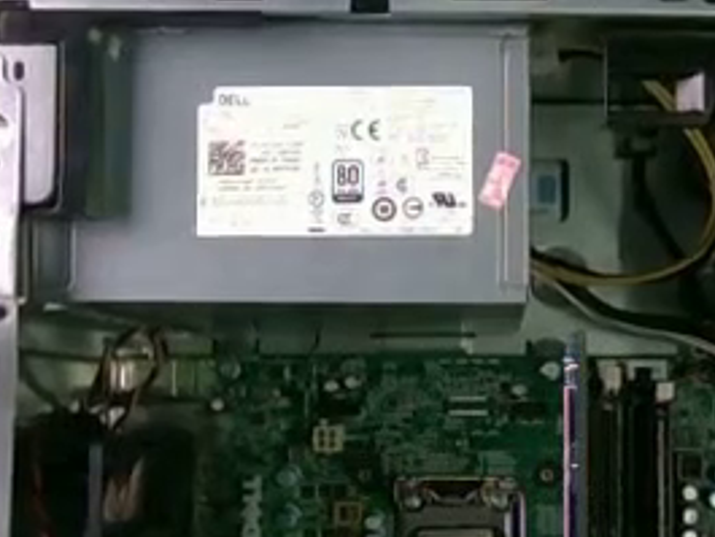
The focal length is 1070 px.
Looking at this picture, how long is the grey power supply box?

11.9 centimeters

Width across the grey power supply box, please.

7.9 centimeters

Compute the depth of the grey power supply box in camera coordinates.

30.2 centimeters

